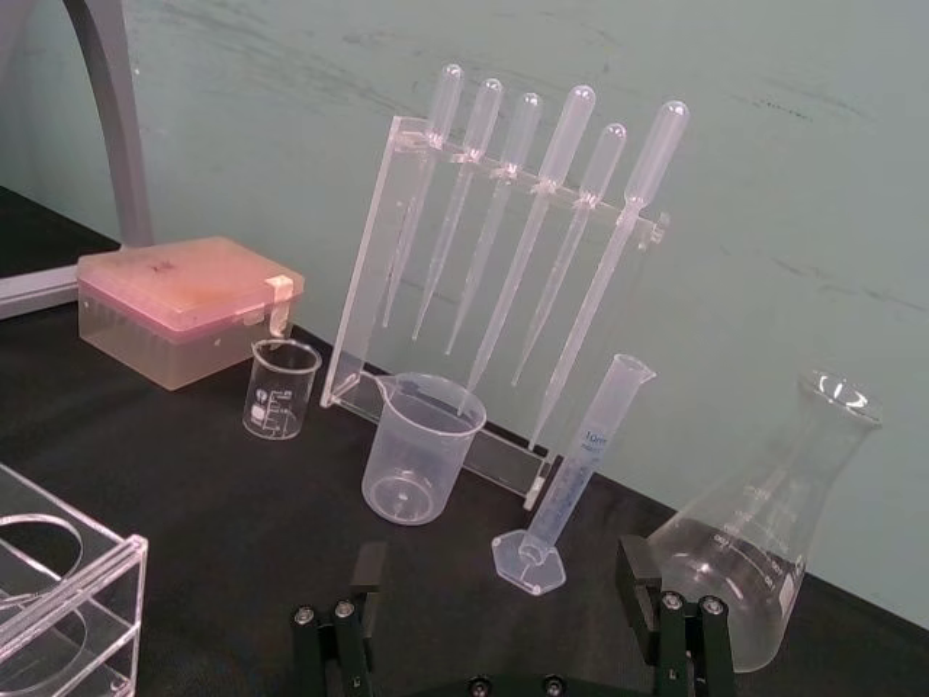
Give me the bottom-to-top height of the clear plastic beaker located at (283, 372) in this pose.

about 1.9 inches

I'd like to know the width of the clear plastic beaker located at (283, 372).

about 1.3 inches

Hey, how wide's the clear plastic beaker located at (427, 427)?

about 1.9 inches

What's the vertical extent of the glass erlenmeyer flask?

about 5.9 inches

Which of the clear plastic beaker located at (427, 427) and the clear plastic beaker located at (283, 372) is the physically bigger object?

the clear plastic beaker located at (427, 427)

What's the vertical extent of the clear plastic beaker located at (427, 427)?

about 2.7 inches

